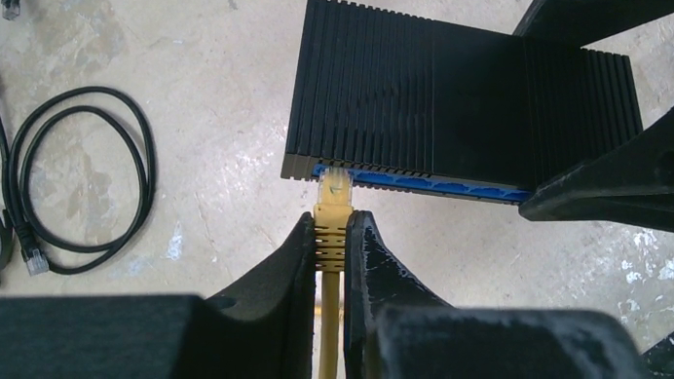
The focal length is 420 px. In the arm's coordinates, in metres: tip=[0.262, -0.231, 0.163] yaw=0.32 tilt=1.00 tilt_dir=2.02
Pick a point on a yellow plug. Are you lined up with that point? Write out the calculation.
Yellow plug: pixel (331, 208)
Spot straight below the gripper: (389, 214)
Error right in the image ≈ 0.000 m
Error up in the image ≈ 0.003 m
Image right, in the arm's axes = (cos(yaw), sin(yaw)) = (cos(0.32), sin(0.32)) = (0.949, 0.315)
Image up, in the arm's axes = (-sin(yaw), cos(yaw)) = (-0.315, 0.949)
Move = error right · image right + error up · image up = 0.000 · (0.949, 0.315) + 0.003 · (-0.315, 0.949) = (-0.001, 0.003) m
Goal = tip + move = (0.262, -0.231) + (-0.001, 0.003) = (0.261, -0.228) m
Length of the move = √((-0.001)² + 0.003²) = 0.003 m
Lined up (within 0.02 m)? 0.003 < 0.02, so yes
